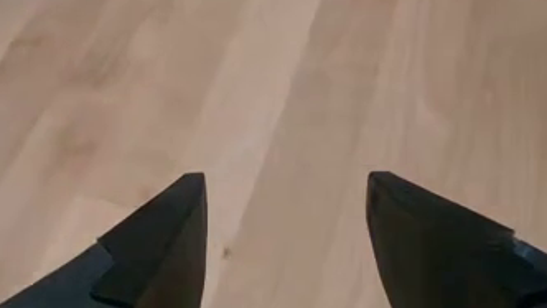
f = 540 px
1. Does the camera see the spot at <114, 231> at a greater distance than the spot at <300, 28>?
no
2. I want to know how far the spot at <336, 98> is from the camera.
That's 31.9 cm.
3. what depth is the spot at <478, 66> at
I'd estimate 32.6 cm.
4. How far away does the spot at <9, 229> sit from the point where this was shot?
I'd say 28.5 cm.
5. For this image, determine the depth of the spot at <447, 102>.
Roughly 31.6 cm.
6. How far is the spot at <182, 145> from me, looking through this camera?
About 30.6 cm.
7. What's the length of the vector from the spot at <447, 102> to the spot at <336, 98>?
They're about 6.3 cm apart.
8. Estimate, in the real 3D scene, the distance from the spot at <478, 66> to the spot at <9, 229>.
Somewhere around 28.6 cm.
